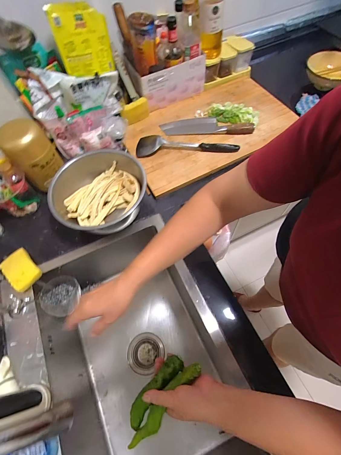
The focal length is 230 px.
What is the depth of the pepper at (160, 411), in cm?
39.1
